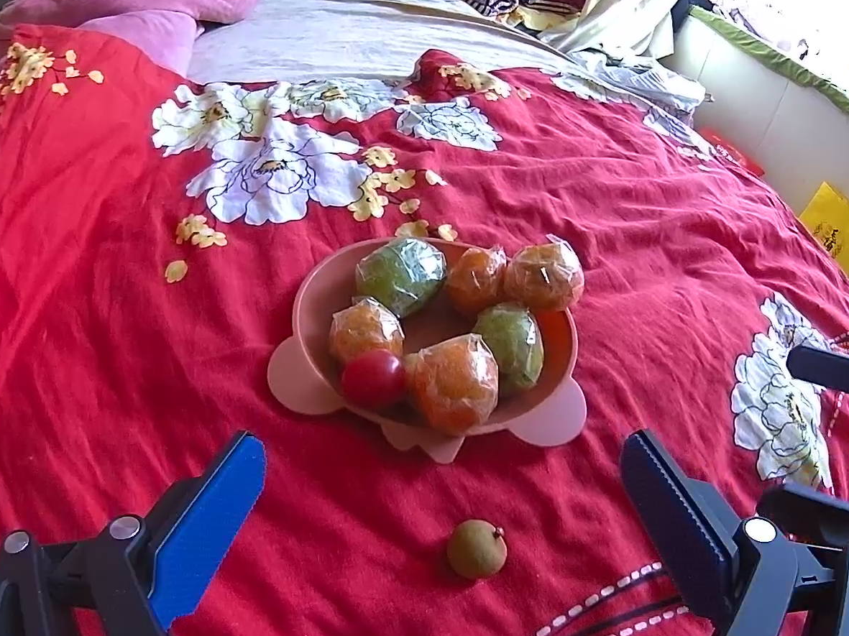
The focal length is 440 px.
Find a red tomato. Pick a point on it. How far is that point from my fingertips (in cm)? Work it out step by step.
Where the fingertips would meet: pixel (439, 432), depth ≈ 13.1 cm
Red tomato: pixel (370, 377), depth ≈ 19.8 cm
Ahead = object depth - fingertip depth = 19.8 - 13.1 = 6.7 cm
Right of the fingertips ≈ -3.1 cm
Down from the fingertips ≈ -0.7 cm
Total distance = sqrt(ahead^2 + right^2 + down^2) = sqrt(6.7^2 + (-3.1)^2 + (-0.7)^2) = 7.4 cm
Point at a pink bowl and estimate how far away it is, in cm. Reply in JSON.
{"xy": [546, 416], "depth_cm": 21.0}
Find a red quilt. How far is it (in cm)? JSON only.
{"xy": [126, 231], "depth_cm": 26.5}
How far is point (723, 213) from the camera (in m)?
0.378
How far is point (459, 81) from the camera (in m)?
0.478
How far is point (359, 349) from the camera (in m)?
0.216
